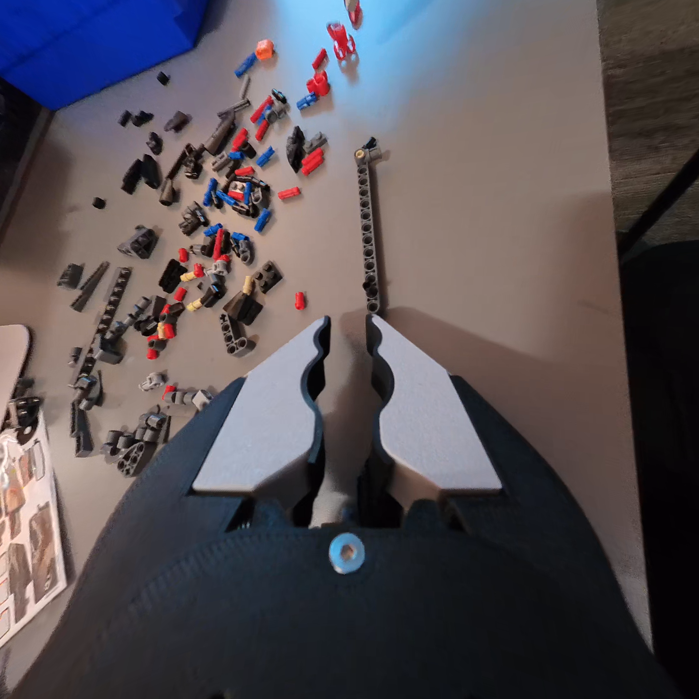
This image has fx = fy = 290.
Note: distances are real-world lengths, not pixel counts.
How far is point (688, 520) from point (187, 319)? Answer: About 26.7 centimeters, straight-line.
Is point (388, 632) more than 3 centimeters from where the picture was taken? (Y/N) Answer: Y
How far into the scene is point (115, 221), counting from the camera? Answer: 27.3 centimeters.
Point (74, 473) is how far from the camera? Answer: About 20.9 centimeters from the camera.
